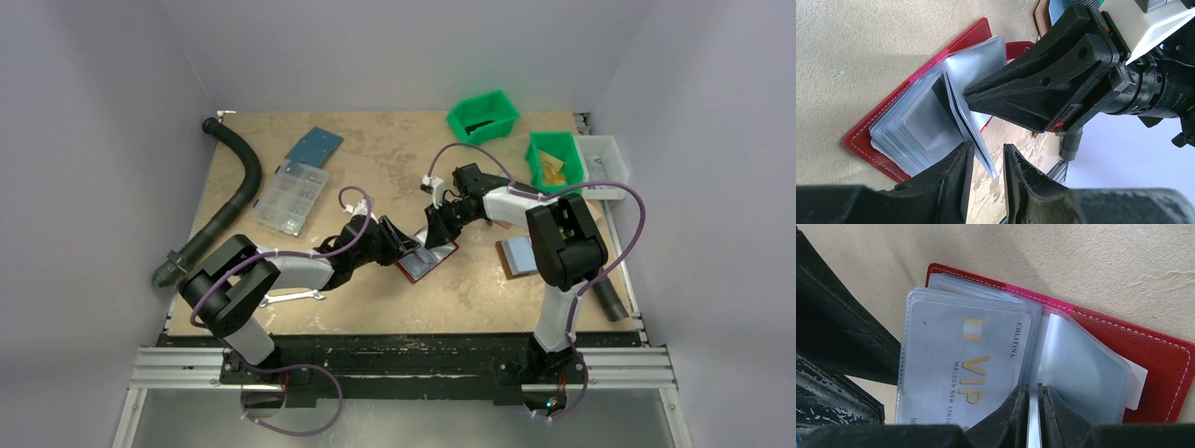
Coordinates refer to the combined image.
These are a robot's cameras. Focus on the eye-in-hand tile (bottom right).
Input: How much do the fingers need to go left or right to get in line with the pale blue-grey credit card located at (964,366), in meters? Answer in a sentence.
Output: Measured sideways from the fingers, the position of the pale blue-grey credit card located at (964,366) is 0.033 meters to the left.
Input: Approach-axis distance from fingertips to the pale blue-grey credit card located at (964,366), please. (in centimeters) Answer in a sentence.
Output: Measured along the approach axis, the fingertips are short of the pale blue-grey credit card located at (964,366) by 0.5 centimeters.
